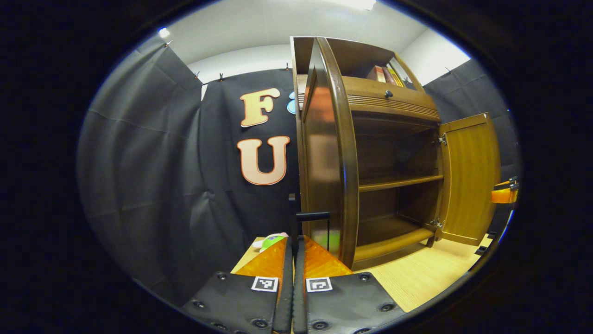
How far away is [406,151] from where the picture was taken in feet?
2.026

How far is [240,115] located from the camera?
2.894ft

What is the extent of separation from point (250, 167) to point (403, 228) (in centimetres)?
93.9

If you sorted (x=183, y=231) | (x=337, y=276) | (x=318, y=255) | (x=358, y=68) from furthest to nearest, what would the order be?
(x=358, y=68) → (x=183, y=231) → (x=318, y=255) → (x=337, y=276)

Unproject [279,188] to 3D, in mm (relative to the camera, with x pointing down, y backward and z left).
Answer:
(131, -894, 105)

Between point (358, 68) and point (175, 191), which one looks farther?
point (358, 68)

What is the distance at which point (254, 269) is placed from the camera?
0.251ft

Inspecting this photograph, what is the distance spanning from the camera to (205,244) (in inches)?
25.13

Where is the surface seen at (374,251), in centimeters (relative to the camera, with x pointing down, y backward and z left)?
(35.5, -42.3, -29.7)

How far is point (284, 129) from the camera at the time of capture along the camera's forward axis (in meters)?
0.868

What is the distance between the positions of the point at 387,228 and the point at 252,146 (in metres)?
0.916

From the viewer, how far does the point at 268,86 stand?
2.938ft

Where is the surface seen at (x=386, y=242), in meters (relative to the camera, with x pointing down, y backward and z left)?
(0.345, -0.459, -0.372)

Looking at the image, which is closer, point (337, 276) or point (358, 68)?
point (337, 276)

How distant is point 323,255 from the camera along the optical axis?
0.332 ft

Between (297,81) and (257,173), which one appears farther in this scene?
(257,173)

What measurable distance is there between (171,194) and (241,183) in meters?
0.456

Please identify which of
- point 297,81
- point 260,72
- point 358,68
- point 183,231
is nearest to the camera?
point 297,81

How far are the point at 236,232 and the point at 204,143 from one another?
2.295 ft

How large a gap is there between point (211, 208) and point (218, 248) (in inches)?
11.67

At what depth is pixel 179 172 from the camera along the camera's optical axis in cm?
59.1

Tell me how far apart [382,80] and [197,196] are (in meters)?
1.206

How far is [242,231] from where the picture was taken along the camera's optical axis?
0.910 meters
